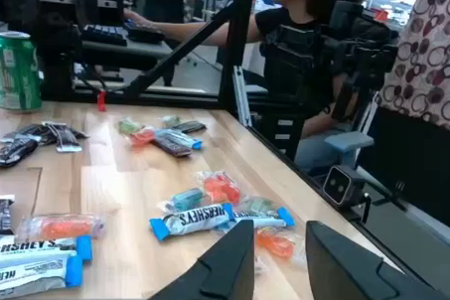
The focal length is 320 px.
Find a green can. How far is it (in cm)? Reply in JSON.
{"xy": [12, 56], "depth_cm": 49.4}
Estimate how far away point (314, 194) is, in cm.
48.3
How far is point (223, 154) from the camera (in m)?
0.552
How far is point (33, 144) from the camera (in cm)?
43.3
